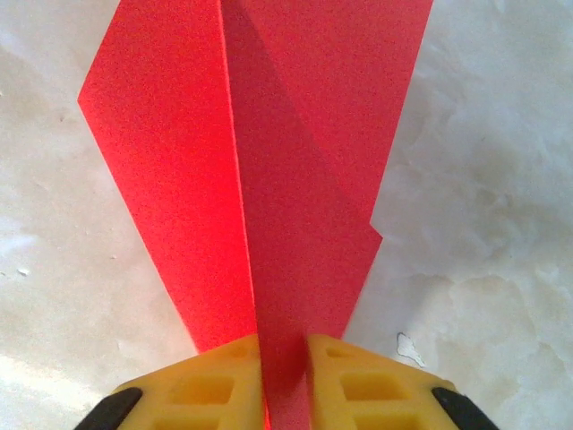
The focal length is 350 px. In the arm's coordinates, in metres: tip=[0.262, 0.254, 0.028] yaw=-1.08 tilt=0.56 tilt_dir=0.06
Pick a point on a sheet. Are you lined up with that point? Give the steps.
Sheet: pixel (268, 179)
Going straight down, the gripper lands at: (289, 351)
Error right in the picture ~ -0.003 m
Error up in the picture ~ 0.048 m
Picture right, in the arm's axes = (cos(yaw), sin(yaw)) = (cos(-1.08), sin(-1.08)) = (0.471, -0.882)
Picture up, in the arm's axes = (-sin(yaw), cos(yaw)) = (0.882, 0.471)
Move = error right * picture right + error up * picture up = -0.003 * (0.471, -0.882) + 0.048 * (0.882, 0.471) = (0.041, 0.025) m
Goal = tip + move = (0.262, 0.254) + (0.041, 0.025) = (0.303, 0.279) m
Distance to move = sqrt(0.041**2 + 0.025**2) = 0.048 m
Lined up (within 0.02 m)? 0.048 >= 0.02, so no
